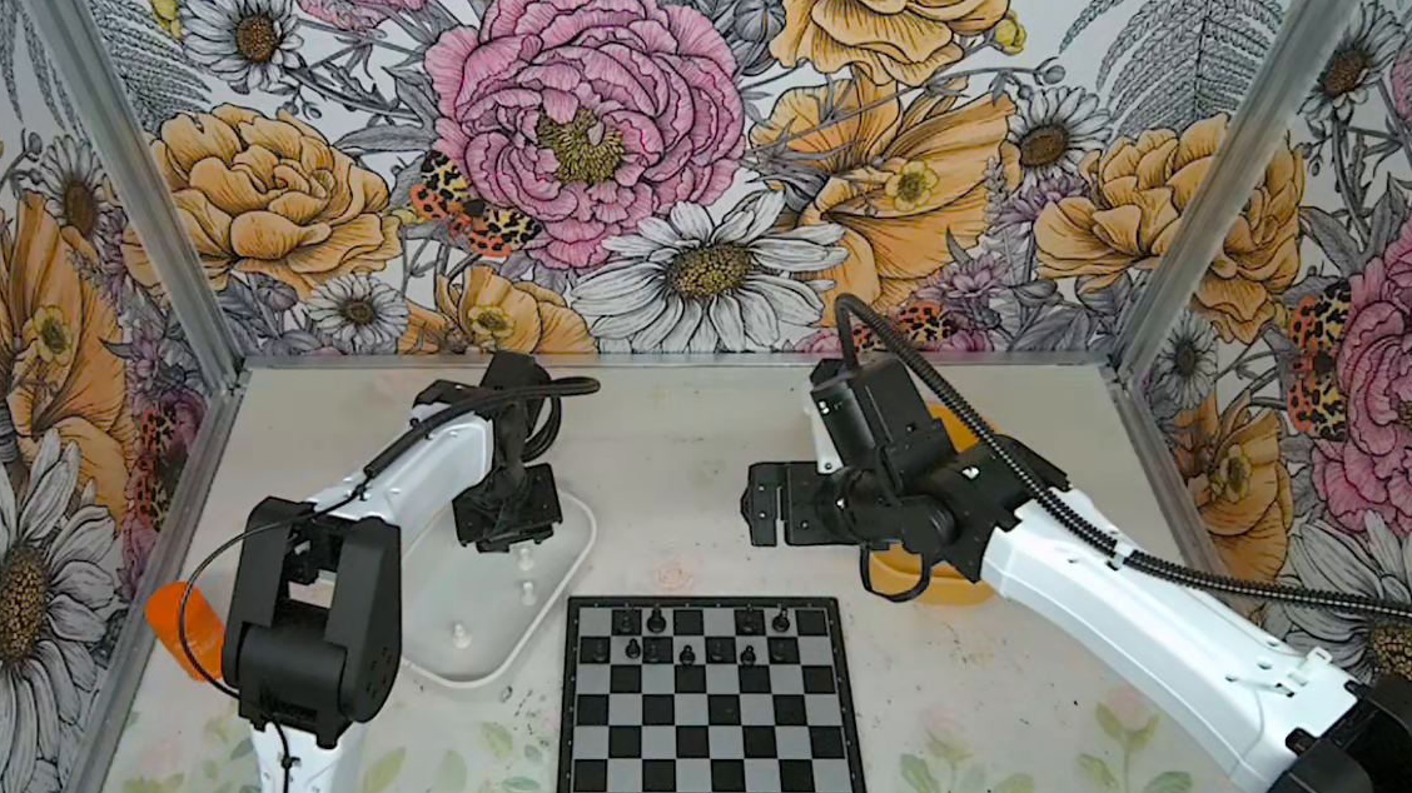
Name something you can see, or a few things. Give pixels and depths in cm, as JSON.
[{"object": "black and silver chessboard", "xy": [730, 754], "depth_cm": 88.8}]
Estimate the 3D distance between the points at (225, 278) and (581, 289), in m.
0.445
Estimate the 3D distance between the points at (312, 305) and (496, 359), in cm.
48.0
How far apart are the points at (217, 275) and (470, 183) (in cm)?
35.5
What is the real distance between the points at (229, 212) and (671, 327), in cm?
55.5
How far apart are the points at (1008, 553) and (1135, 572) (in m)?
0.066
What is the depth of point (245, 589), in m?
0.578
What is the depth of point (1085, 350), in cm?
130.0
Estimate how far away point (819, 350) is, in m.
1.294
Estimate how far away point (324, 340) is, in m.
1.269
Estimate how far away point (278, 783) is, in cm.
59.8
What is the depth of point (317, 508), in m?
0.595
